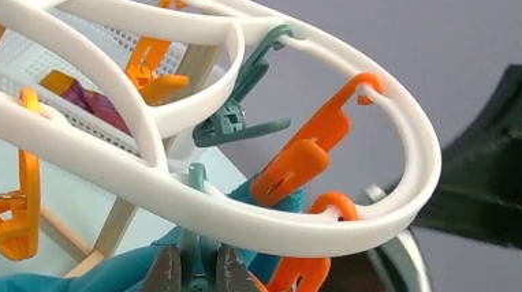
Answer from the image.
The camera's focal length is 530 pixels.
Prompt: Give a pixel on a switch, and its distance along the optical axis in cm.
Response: No switch in view.

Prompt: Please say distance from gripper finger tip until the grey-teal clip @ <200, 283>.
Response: 0.9cm.

